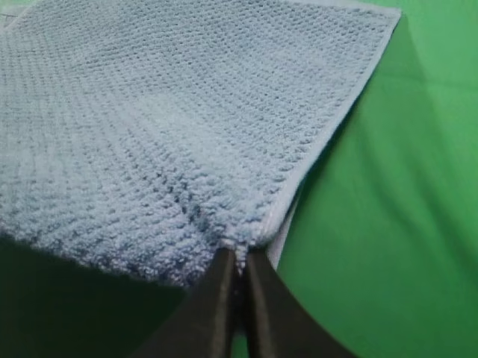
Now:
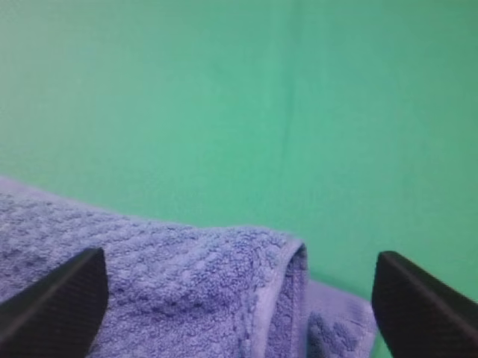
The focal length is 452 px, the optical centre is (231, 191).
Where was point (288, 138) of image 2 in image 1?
out of view
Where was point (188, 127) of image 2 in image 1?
out of view
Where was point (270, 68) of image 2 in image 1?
out of view
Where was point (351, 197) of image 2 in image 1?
out of view
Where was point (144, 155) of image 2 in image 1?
out of view
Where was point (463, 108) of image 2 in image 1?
out of view
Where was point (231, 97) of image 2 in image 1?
out of view
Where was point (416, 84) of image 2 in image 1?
out of view
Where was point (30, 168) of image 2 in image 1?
out of view
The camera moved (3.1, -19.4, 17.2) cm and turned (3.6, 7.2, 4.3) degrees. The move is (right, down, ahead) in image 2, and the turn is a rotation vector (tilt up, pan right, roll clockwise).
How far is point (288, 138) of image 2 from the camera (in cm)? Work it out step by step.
Same point in image 1: out of view, so can't triangulate
Depth by eye ≈ 33.4 cm
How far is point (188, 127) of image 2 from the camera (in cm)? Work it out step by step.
Same point in image 1: out of view, so can't triangulate
Depth by eye ≈ 35.0 cm
